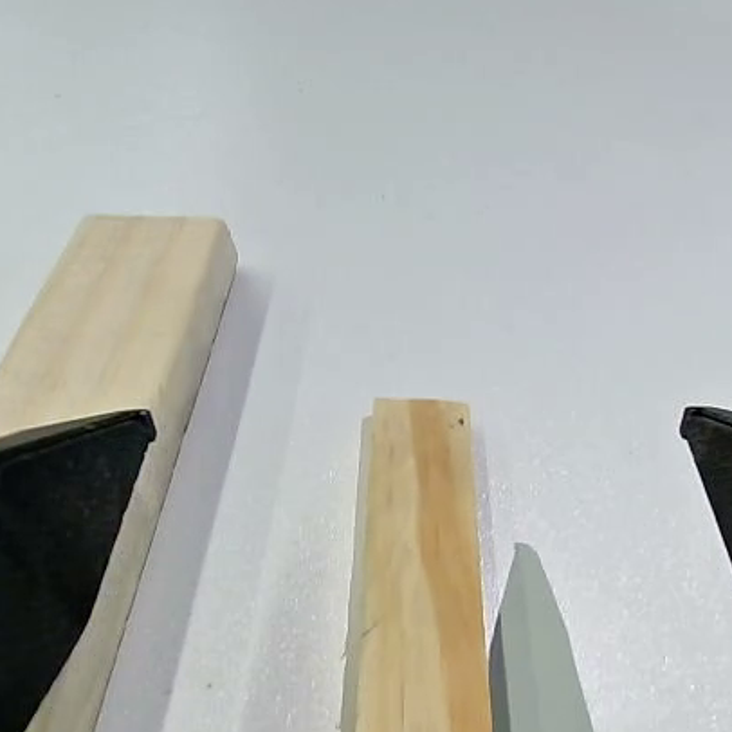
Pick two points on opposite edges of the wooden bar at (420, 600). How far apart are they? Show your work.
Physical size: about 2.3 cm
Edges: (363, 600), (480, 600)
Apparent size = 480 - 363 = 117 px
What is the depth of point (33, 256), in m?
0.171
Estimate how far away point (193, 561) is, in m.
0.129
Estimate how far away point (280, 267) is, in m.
0.182
